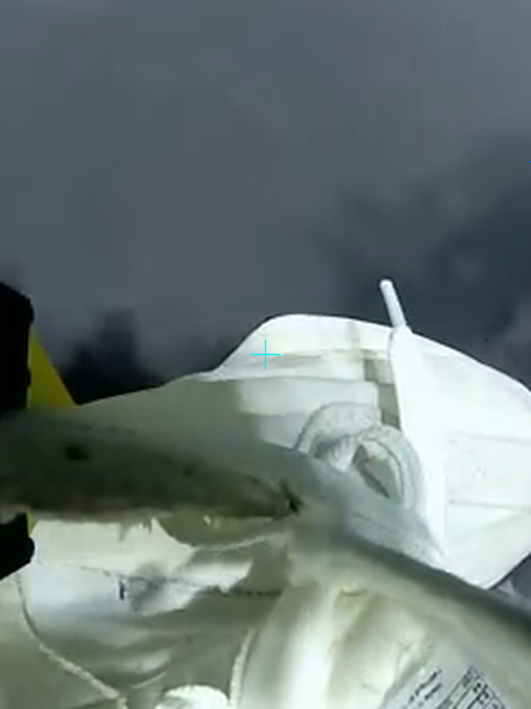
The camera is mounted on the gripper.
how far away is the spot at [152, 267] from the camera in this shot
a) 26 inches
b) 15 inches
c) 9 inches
c) 9 inches
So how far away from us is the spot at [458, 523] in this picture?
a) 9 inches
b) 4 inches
a) 9 inches
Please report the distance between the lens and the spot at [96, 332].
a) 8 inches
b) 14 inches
a) 8 inches
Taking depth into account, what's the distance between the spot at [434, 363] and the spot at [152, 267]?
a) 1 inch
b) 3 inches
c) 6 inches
c) 6 inches
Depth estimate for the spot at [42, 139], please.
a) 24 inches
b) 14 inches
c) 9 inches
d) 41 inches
c) 9 inches
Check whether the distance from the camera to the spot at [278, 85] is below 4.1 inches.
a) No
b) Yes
a) No
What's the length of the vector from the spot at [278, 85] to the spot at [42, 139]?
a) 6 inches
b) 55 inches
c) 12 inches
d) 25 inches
a) 6 inches
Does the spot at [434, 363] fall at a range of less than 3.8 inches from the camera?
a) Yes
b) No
b) No
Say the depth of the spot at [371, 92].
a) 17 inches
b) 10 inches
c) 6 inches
b) 10 inches
